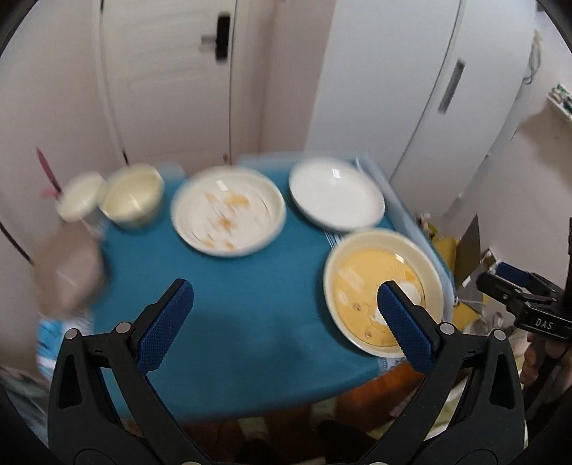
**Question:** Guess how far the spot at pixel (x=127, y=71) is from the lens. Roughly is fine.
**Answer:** 0.75m

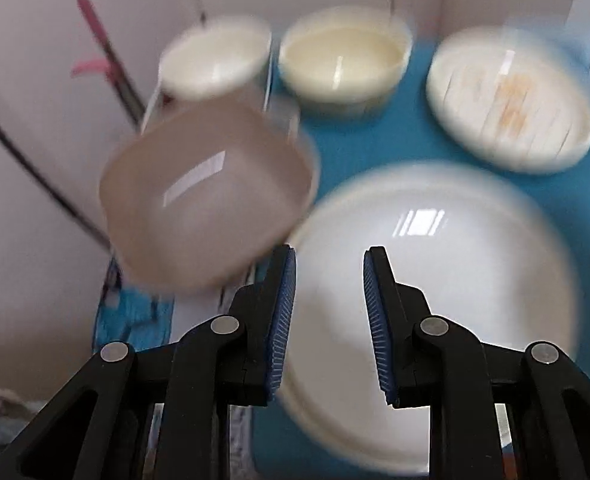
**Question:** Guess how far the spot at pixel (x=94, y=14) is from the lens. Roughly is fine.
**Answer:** 0.42m

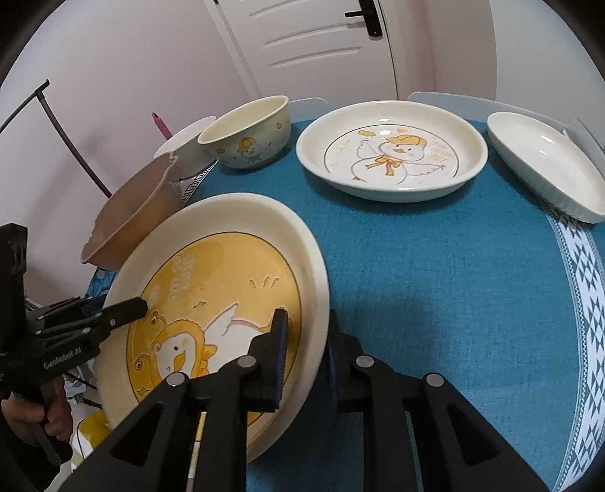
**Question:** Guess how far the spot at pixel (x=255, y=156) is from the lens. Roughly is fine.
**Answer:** 0.24m

